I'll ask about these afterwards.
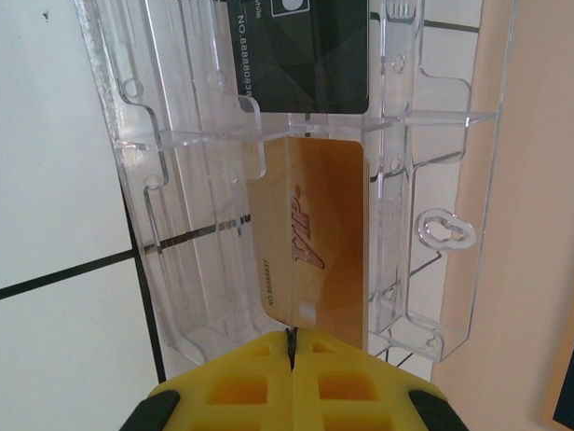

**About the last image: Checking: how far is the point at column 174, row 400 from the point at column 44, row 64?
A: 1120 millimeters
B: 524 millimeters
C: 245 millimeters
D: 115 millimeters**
D: 115 millimeters

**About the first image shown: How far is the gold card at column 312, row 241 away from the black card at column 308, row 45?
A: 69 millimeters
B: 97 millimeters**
A: 69 millimeters

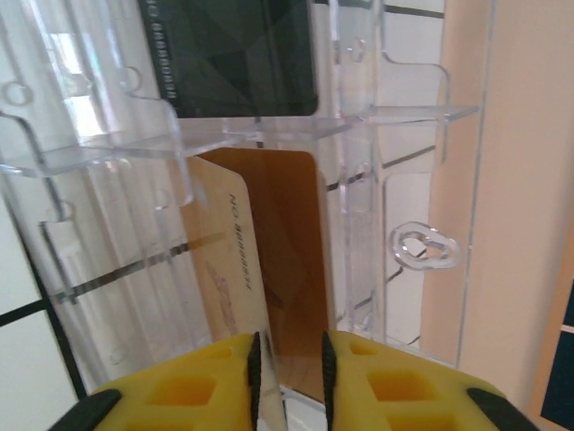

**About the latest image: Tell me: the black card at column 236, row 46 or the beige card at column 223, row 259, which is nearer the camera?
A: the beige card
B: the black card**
B: the black card

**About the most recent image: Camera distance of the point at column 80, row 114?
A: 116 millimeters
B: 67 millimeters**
A: 116 millimeters

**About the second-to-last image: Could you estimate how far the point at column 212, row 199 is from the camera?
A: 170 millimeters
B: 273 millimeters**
A: 170 millimeters

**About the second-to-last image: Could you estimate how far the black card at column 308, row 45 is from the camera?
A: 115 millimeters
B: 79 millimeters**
A: 115 millimeters

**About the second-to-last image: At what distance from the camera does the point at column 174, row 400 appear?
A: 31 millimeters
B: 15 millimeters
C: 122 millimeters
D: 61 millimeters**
D: 61 millimeters

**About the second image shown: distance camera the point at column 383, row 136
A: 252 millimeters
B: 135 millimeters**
A: 252 millimeters

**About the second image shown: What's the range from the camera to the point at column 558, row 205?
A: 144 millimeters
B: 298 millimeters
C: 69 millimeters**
B: 298 millimeters

